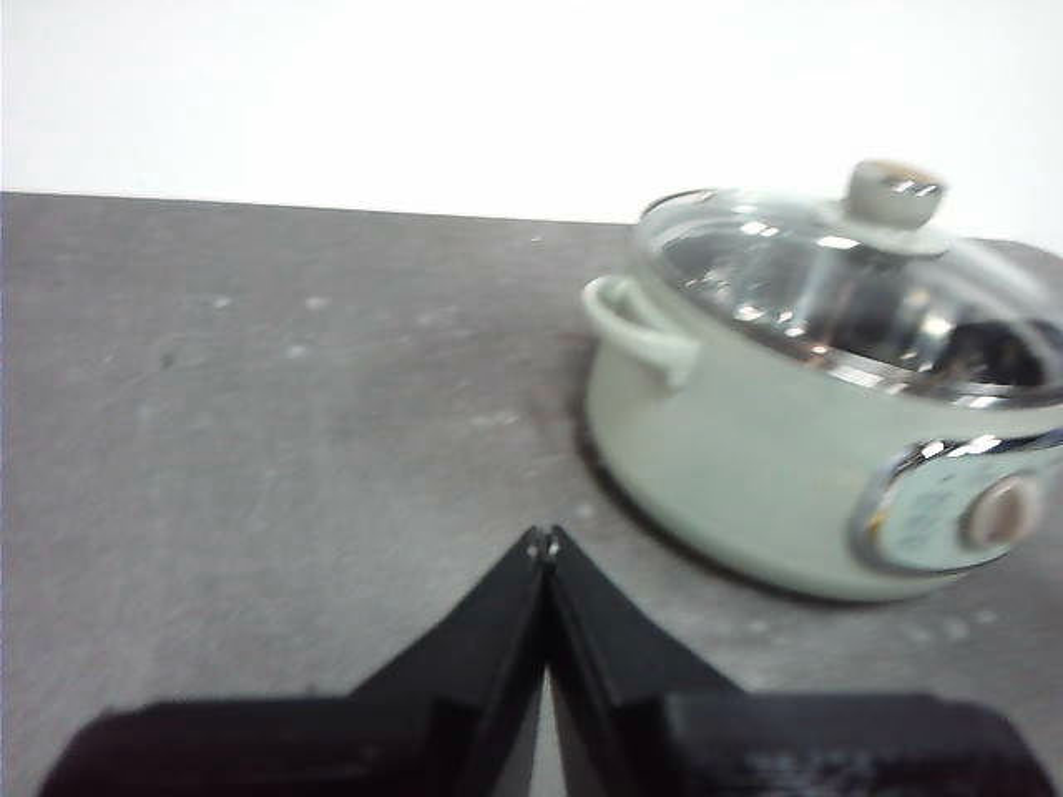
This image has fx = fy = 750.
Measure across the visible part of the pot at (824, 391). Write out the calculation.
Real size ≈ 20.0 cm
Opposite edges: (822, 201), (822, 595)
Apparent size = 595 − 201 = 394 px
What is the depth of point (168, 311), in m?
0.522
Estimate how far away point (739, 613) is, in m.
0.377
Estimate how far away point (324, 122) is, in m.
0.689
